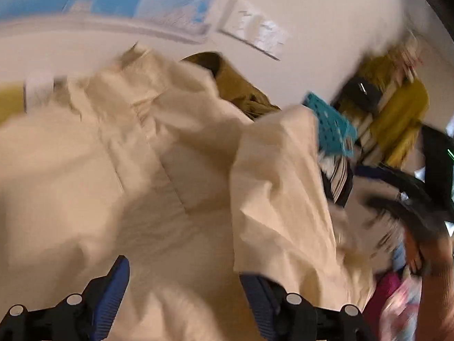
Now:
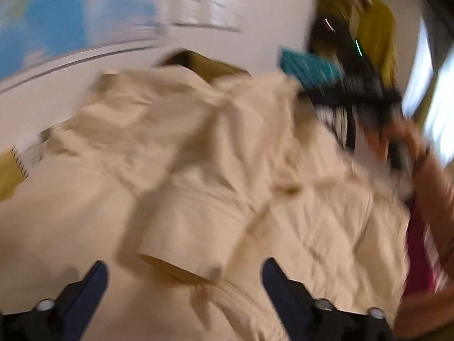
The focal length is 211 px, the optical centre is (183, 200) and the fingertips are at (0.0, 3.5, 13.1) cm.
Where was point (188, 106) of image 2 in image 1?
[198, 107]
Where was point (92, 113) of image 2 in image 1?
[106, 80]
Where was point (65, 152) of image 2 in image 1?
[69, 106]
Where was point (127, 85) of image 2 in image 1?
[149, 66]
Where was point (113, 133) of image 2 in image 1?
[118, 106]
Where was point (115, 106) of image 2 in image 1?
[130, 82]
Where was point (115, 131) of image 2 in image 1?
[120, 104]
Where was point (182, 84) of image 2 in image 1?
[201, 86]
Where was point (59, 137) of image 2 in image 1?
[69, 91]
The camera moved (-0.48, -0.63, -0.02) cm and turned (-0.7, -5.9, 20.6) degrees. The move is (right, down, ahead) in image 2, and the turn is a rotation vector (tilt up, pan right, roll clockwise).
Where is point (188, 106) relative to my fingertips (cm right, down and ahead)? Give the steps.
In image 1: (198, 107)
Lens distortion: small
Without the rotation = (198, 107) rotated by (0.7, 5.9, -20.6) degrees = (185, 100)
Disparity in y = 100 - 106 = -6 px, too small to triangulate
Depth ≈ 24.1 cm
Right of the camera ≈ 0.7 cm
Down from the camera ≈ -11.6 cm
Offset = (right, down, depth) - fingertips = (0.7, -11.6, 24.1) - (0.0, 3.5, 13.1) = (0.7, -15.1, 11.0) cm
Between the fingers? no
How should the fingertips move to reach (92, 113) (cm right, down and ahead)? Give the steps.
In image 1: (106, 80)
Lens distortion: too large to triangulate
Depth ≈ 23.6 cm
Right of the camera ≈ -11.7 cm
Down from the camera ≈ -11.2 cm
Offset = (right, down, depth) - fingertips = (-11.7, -11.2, 23.6) - (0.0, 3.5, 13.1) = (-11.7, -14.7, 10.5) cm
Between the fingers? no
